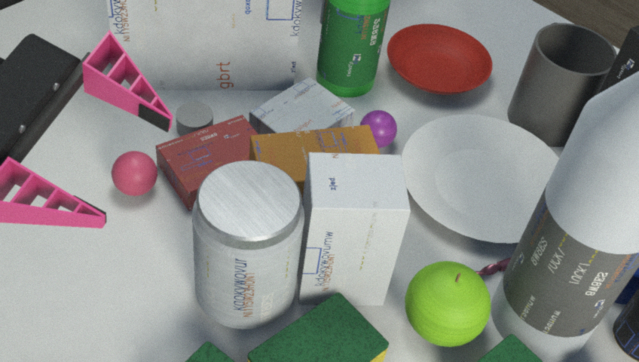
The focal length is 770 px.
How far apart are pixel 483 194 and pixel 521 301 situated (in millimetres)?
170

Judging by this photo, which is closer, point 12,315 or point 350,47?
point 12,315

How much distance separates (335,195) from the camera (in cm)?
58.4

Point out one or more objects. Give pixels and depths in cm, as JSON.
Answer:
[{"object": "plate", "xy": [478, 175], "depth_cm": 79.5}, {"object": "cylinder", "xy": [193, 118], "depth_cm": 78.6}, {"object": "box", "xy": [351, 226], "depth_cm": 59.3}, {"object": "ball", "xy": [134, 173], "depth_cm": 70.6}]

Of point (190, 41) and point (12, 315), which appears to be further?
point (190, 41)

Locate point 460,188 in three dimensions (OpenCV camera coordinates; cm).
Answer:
(14.3, 0.8, 77.9)

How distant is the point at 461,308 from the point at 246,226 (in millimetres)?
188

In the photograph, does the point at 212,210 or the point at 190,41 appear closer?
the point at 212,210

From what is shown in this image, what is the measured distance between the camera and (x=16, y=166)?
1.416 feet

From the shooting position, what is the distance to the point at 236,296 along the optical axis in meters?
0.608

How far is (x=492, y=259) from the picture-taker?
0.728 meters

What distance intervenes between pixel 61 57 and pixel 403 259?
14.82 inches

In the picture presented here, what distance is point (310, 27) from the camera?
3.085 ft

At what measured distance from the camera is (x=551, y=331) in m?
0.627

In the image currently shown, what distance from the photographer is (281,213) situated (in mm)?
577

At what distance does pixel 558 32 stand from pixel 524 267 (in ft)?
1.074

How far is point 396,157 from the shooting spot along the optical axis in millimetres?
618

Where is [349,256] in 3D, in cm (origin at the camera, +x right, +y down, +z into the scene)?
(2.4, 6.2, 62.2)
